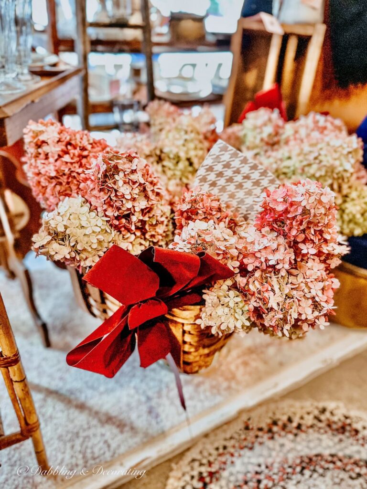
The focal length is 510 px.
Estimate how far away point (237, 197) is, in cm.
93.6
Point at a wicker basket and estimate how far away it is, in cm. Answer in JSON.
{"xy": [176, 319], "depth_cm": 83.3}
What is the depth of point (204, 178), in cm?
92.4
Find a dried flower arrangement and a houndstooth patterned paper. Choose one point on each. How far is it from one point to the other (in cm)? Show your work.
Dried flower arrangement: at (202, 228), depth ≈ 78.8 cm
Houndstooth patterned paper: at (234, 178), depth ≈ 92.3 cm
Offset across the image ≈ 11.5 cm
Depth offset = 92.3 - 78.8 = 13.5 cm
Distance = √(offset across the image² + depth offset²) = √(11.5² + 13.5²) = 17.7 cm
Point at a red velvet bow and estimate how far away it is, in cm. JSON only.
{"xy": [143, 303], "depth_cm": 78.5}
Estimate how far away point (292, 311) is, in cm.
76.5
